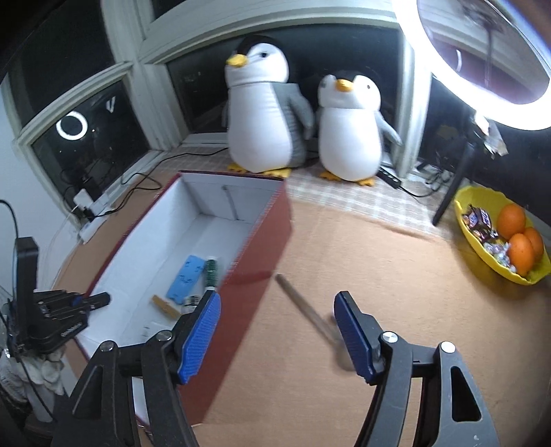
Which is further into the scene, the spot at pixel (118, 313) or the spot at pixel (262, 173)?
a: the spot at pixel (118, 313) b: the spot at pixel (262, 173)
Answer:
b
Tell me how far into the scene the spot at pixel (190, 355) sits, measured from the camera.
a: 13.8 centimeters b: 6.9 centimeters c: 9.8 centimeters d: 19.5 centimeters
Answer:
b
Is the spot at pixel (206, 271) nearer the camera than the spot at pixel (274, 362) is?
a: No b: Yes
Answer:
a
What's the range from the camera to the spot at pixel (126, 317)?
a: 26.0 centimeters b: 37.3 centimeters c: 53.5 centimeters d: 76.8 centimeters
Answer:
a
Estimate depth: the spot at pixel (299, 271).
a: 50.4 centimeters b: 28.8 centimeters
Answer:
b
